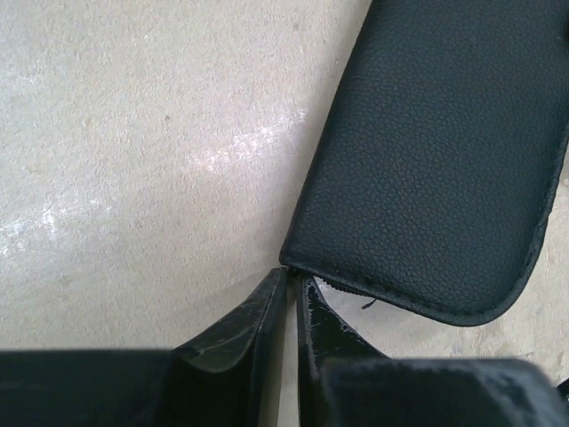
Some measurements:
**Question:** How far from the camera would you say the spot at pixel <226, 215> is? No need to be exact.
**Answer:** About 15 cm from the camera.

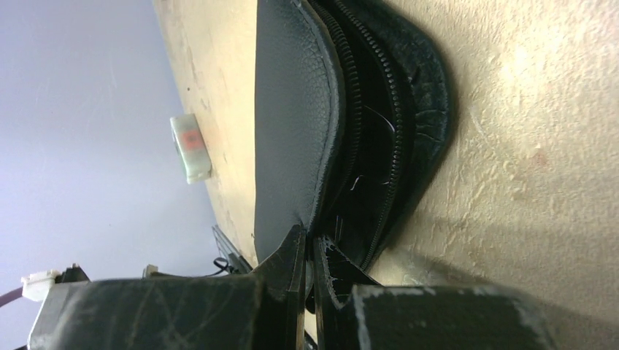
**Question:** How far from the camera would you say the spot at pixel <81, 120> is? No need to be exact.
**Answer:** About 65 cm from the camera.

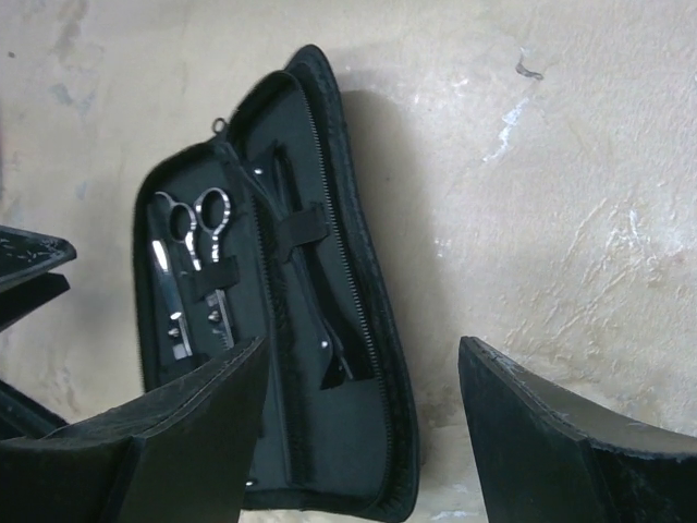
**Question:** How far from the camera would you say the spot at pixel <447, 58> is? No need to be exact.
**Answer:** About 21 cm from the camera.

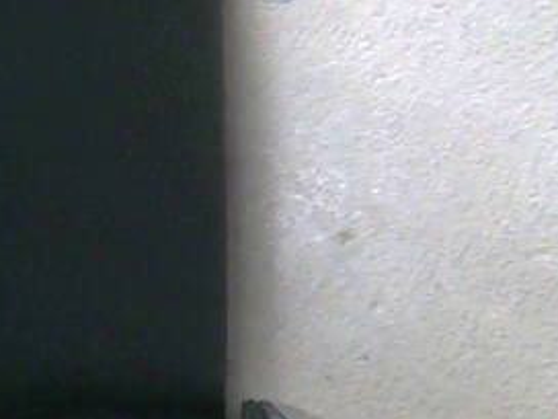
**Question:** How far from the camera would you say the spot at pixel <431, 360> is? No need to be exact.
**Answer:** About 14 cm from the camera.

